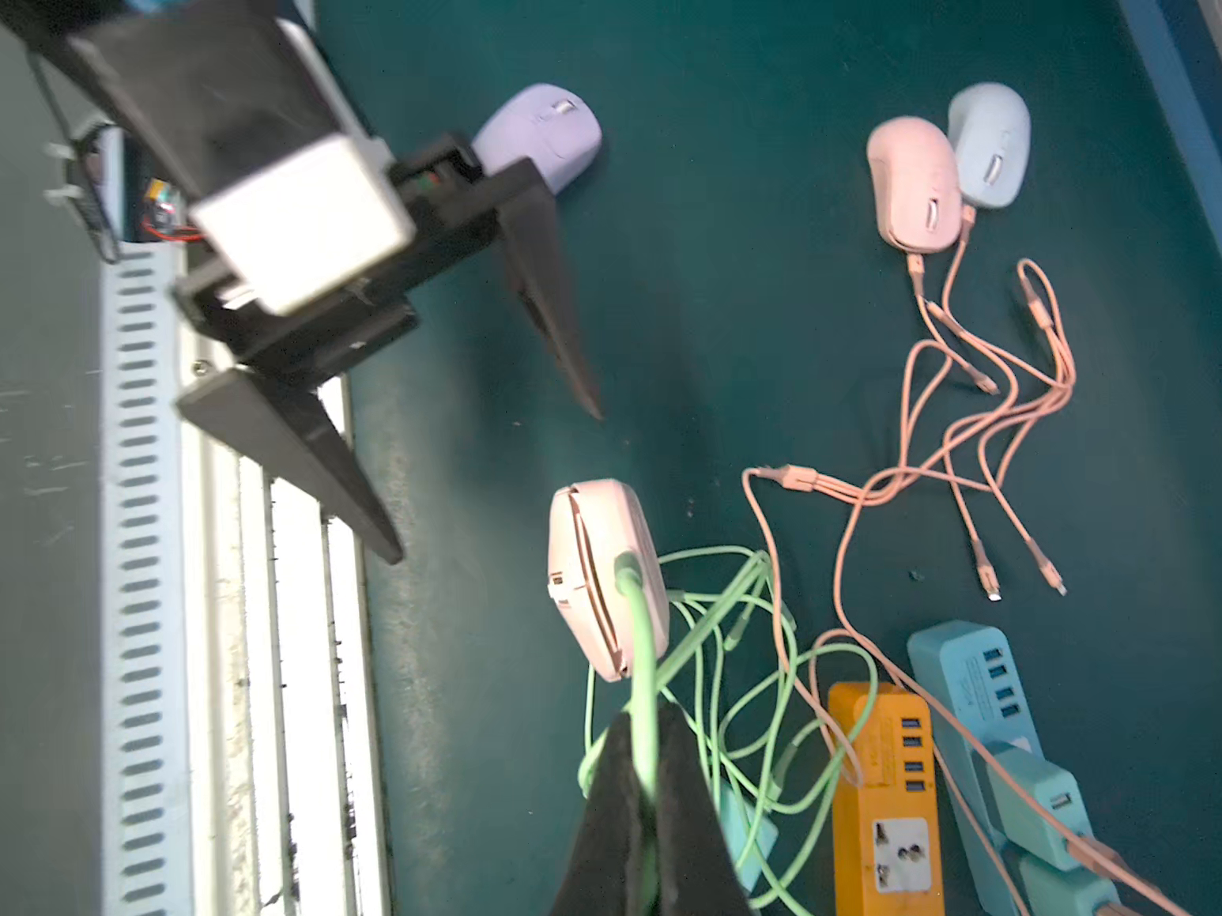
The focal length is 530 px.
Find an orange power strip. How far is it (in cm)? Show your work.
Location: (886, 834)
Edges: (833, 821), (937, 815)
Apparent size = √((937 - 833)² + (821 - 815)²) = 104 px
True size ≈ 5.9 cm
Depth = focal length × true size / apparent size = 530 × 5.9 / 104 = 30.1 cm
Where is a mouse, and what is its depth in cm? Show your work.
Location: (986, 113)
Edges: (989, 82), (989, 208)
Apparent size = 208 - 82 = 126 px
True size ≈ 10.4 cm
Depth = focal length × true size / apparent size = 530 × 10.4 / 126 = 43.7 cm
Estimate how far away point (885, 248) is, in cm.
42.3
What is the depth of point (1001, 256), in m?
0.438
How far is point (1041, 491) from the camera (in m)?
0.399
